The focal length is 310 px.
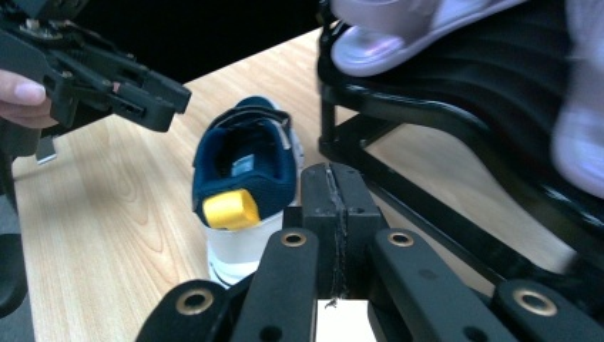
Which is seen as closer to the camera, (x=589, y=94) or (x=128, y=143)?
(x=589, y=94)

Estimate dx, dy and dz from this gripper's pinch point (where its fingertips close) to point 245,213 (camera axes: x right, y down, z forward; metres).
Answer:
(-0.038, 0.016, 0.050)

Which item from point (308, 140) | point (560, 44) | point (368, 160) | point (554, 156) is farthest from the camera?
point (308, 140)

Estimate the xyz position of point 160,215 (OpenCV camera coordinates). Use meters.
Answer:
(-0.135, 0.044, 0.296)

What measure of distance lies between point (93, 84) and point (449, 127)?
9.28 inches

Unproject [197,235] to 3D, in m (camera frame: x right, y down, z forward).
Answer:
(-0.093, 0.059, 0.277)

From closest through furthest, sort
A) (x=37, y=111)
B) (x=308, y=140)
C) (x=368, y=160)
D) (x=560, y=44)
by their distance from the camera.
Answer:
(x=560, y=44), (x=37, y=111), (x=368, y=160), (x=308, y=140)

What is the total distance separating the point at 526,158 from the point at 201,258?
239mm

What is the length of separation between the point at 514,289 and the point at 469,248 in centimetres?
20.5

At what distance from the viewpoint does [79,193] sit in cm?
32.7

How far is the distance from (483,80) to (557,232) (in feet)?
0.34

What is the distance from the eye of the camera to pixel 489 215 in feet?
0.87

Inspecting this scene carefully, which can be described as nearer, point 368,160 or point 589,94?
point 589,94

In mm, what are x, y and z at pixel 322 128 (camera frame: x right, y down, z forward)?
(22, -43, 319)

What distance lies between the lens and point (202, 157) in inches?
8.54

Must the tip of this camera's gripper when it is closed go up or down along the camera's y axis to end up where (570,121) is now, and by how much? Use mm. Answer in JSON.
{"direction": "up", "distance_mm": 30}

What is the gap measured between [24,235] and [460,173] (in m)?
0.42

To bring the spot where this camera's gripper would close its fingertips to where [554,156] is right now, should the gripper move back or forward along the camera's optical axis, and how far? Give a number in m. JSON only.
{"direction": "forward", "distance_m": 0.035}

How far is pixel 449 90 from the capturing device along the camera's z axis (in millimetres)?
204

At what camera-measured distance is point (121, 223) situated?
0.966 ft

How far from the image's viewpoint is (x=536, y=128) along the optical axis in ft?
0.56

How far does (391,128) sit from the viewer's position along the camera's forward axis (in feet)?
1.15

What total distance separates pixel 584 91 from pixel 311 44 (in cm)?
43.3

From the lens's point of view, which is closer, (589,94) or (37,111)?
(589,94)

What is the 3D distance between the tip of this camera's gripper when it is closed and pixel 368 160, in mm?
205

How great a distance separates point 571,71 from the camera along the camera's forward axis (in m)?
0.18

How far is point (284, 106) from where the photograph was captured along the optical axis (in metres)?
0.41
